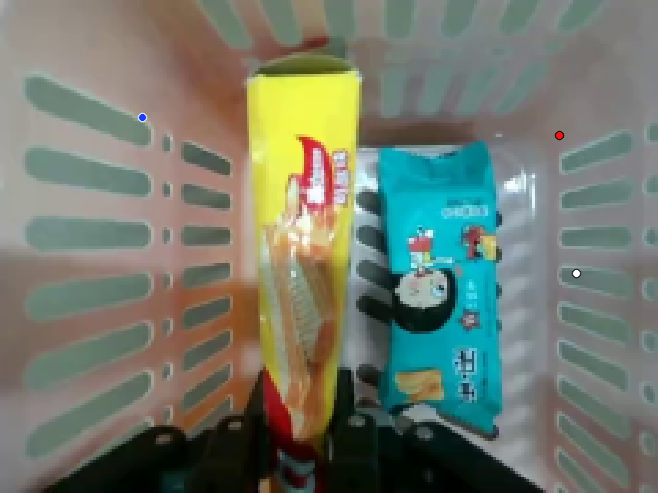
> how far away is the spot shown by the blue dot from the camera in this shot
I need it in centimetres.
12.8
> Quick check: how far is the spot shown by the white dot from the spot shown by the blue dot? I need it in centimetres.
17.8
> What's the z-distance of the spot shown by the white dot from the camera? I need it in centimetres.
16.8
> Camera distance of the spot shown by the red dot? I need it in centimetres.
17.3
